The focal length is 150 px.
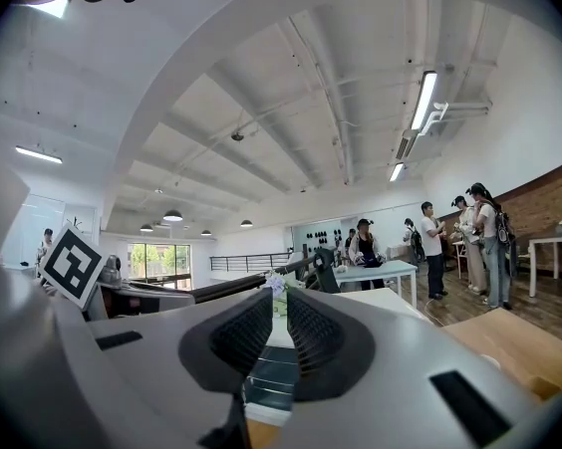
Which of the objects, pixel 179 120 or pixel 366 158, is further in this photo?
pixel 366 158

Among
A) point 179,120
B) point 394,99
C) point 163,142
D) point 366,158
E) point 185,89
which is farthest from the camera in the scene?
point 366,158

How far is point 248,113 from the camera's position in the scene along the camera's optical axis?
7.405 feet

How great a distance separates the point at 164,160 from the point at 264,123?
3.05 meters

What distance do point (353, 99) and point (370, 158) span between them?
2417 mm

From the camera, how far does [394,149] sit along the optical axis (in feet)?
10.95

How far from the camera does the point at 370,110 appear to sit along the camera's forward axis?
2203 millimetres

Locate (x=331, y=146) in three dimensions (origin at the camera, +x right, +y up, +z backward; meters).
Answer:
(1.340, 2.054, -3.590)

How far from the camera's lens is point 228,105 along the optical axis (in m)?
2.15

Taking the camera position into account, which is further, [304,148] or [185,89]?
[304,148]

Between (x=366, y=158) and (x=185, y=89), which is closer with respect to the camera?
(x=185, y=89)

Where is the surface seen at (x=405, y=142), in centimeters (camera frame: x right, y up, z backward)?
(244.5, 157.7, -221.3)

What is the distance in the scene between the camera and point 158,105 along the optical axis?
0.69 meters

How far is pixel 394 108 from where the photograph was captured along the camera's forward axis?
6.617 feet

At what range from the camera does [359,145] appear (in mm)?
3391

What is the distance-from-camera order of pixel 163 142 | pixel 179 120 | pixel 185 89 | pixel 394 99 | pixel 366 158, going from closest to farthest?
pixel 185 89
pixel 394 99
pixel 179 120
pixel 163 142
pixel 366 158

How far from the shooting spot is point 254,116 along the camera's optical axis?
7.761 ft

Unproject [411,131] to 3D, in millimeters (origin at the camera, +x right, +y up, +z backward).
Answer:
(2378, 1659, -1937)

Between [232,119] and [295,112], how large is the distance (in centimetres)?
124.9

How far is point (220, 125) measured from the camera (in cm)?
265.8

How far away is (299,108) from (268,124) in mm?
726

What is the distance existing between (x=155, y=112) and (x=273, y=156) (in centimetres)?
356.4

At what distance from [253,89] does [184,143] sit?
215.2cm
